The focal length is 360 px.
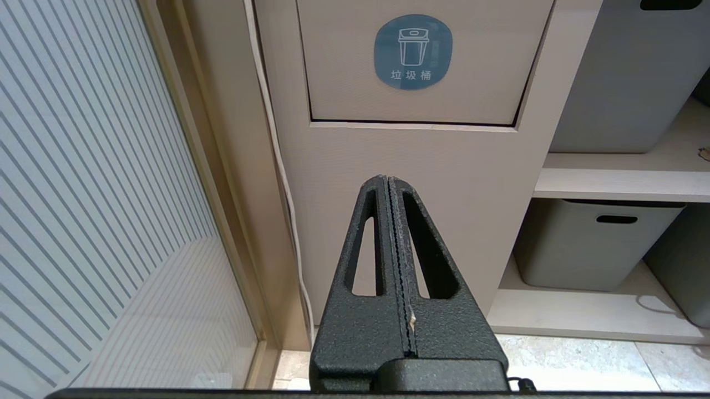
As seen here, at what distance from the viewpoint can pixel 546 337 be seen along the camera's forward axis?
87.9cm

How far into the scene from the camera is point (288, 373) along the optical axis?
83.4 centimetres

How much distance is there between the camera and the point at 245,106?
0.474 meters

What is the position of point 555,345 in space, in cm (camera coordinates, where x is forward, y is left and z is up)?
(86.3, -48.4, -34.3)

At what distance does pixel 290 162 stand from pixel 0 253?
0.390m

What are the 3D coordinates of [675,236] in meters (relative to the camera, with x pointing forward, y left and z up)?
(0.883, -0.796, -0.082)

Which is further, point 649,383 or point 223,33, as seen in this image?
point 649,383

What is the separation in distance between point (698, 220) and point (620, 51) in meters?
0.540

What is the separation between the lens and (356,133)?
54.4 centimetres

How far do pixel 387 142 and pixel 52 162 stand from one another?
15.77 inches

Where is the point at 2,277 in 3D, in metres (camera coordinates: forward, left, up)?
(0.235, 0.232, -0.049)

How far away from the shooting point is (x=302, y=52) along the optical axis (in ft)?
1.561

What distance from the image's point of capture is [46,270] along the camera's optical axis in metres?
0.266

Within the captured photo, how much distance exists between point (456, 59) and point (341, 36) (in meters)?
0.153

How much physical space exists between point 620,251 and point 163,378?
926 millimetres

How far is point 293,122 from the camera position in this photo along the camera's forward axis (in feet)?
1.769

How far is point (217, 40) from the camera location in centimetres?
41.5

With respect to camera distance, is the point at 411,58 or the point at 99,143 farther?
the point at 411,58

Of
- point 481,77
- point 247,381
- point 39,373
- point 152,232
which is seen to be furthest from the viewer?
point 247,381

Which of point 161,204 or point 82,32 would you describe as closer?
point 82,32

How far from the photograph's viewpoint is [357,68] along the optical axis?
0.491 metres

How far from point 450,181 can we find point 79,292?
0.495 m

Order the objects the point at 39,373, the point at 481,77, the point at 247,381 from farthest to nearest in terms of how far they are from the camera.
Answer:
the point at 247,381, the point at 481,77, the point at 39,373
